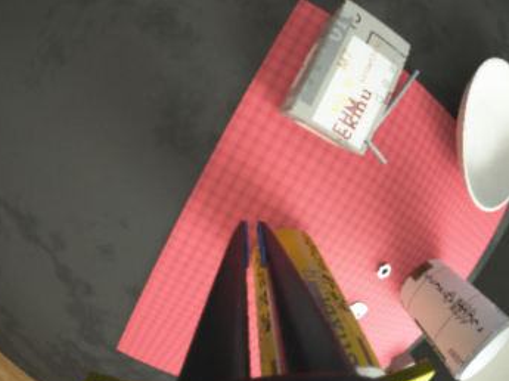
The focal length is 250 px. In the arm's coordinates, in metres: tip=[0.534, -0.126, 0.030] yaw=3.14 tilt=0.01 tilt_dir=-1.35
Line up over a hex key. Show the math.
Hex key: at (391, 105)
Where the gripper would land: (250, 212)
Offset right in the picture ≈ 0.108 m
Offset up in the picture ≈ 0.087 m
Picture right, in the arm's axes = (cos(yaw), sin(yaw)) = (cos(3.14), sin(3.14)) = (-1.000, 0.002)
Picture up, in the arm's axes = (-sin(yaw), cos(yaw)) = (-0.002, -1.000)
Move = offset right · picture right + offset up · picture up = 0.108 · (-1.000, 0.002) + 0.087 · (-0.002, -1.000) = (-0.108, -0.087) m
Goal = tip + move = (0.534, -0.126) + (-0.108, -0.087) = (0.426, -0.213) m
Length of the move = √((-0.108)² + (-0.087)²) = 0.139 m
Lined up to begin with (within 0.02 m)? 0.139 ≥ 0.02, so no
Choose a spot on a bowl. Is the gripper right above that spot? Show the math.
Bowl: at (493, 135)
Where the gripper would land: (250, 212)
Offset right in the picture ≈ 0.264 m
Offset up in the picture ≈ 0.075 m
Picture right, in the arm's axes = (cos(yaw), sin(yaw)) = (cos(3.14), sin(3.14)) = (-1.000, 0.002)
Picture up, in the arm's axes = (-sin(yaw), cos(yaw)) = (-0.002, -1.000)
Move = offset right · picture right + offset up · picture up = 0.264 · (-1.000, 0.002) + 0.075 · (-0.002, -1.000) = (-0.264, -0.074) m
Goal = tip + move = (0.534, -0.126) + (-0.264, -0.074) = (0.270, -0.200) m
Length of the move = √((-0.264)² + (-0.074)²) = 0.274 m
Lined up (within 0.02 m)? 0.274 ≥ 0.02, so no
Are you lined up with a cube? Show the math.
Cube: at (402, 361)
Where the gripper would land: (250, 212)
Offset right in the picture ≈ 0.220 m
Offset up in the picture ≈ -0.230 m
Picture right, in the arm's axes = (cos(yaw), sin(yaw)) = (cos(3.14), sin(3.14)) = (-1.000, 0.002)
Picture up, in the arm's axes = (-sin(yaw), cos(yaw)) = (-0.002, -1.000)
Move = offset right · picture right + offset up · picture up = 0.220 · (-1.000, 0.002) + (-0.230) · (-0.002, -1.000) = (-0.220, 0.230) m
Goal = tip + move = (0.534, -0.126) + (-0.220, 0.230) = (0.314, 0.104) m
Length of the move = √((-0.220)² + 0.230²) = 0.318 m
Lined up (within 0.02 m)? 0.318 ≥ 0.02, so no
